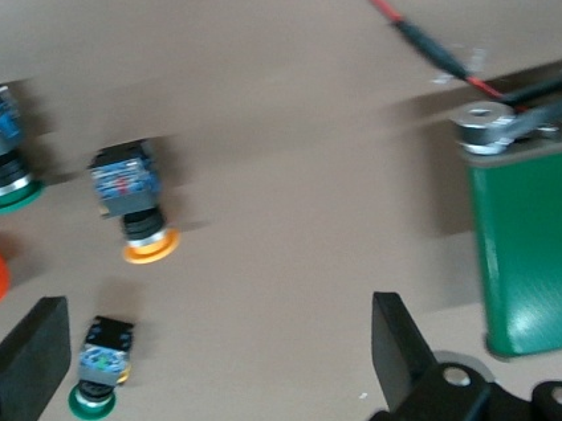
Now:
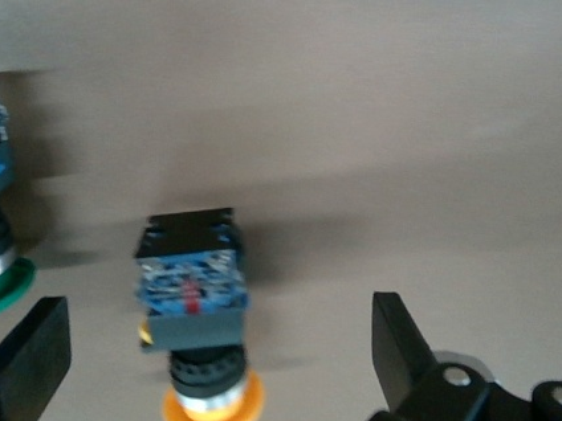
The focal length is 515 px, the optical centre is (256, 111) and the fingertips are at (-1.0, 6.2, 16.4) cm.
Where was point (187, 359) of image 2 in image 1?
[130, 220]
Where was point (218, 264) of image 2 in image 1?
[133, 166]
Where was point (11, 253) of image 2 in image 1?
[29, 176]
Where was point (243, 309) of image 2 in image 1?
[153, 190]
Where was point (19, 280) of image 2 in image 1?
[35, 189]
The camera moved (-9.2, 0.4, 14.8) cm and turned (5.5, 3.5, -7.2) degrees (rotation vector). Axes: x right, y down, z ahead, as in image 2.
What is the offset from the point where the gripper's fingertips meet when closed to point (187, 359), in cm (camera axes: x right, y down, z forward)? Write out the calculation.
Same point in image 1: (130, 220)
Lens distortion: small
With the camera's turn undone = (130, 220) rotated by (-5.5, -3.5, 7.2) degrees = (76, 256)
Parallax in x = 76 - 187 = -111 px
Pixels from centre = 76 - 256 = -180 px
Depth = (focal length · move right - pixels from centre · move ahead) / parallax = (515 · (-9.2) - (-180) · 14.8) / (-111) = (-4738 - (-2664)) / (-111) = -2074 / (-111) = 18.7 cm
Right of the camera = (x - centre x) · depth / focal length = (187 - 256) · 18.7 / 515 = -2.5 cm
Down from the camera = (y - centre y) · depth / focal length = (359 - 111) · 18.7 / 515 = 9.0 cm
From the fingertips = (right, down, depth) - fingertips = (-2.5, 9.0, 18.7) - (-1.0, 6.2, 16.4) = (-1.5, 2.8, 2.3) cm
Between the fingers? no
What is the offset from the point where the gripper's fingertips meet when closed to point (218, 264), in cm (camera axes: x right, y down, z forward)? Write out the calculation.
Same point in image 1: (133, 166)
Lens distortion: small
With the camera's turn undone = (133, 166) rotated by (-5.5, -3.5, 7.2) degrees = (88, 199)
Parallax in x = 88 - 218 = -130 px
Pixels from centre = 88 - 256 = -168 px
Depth = (focal length · move right - pixels from centre · move ahead) / parallax = (515 · (-9.2) - (-168) · 14.8) / (-130) = (-4738 - (-2486.4)) / (-130) = -2251.6 / (-130) = 17.3 cm
Right of the camera = (x - centre x) · depth / focal length = (218 - 256) · 17.3 / 515 = -1.3 cm
Down from the camera = (y - centre y) · depth / focal length = (264 - 111) · 17.3 / 515 = 5.1 cm
From the fingertips = (right, down, depth) - fingertips = (-1.3, 5.1, 17.3) - (-1.0, 6.2, 16.4) = (-0.3, -1.1, 0.9) cm
Between the fingers? maybe
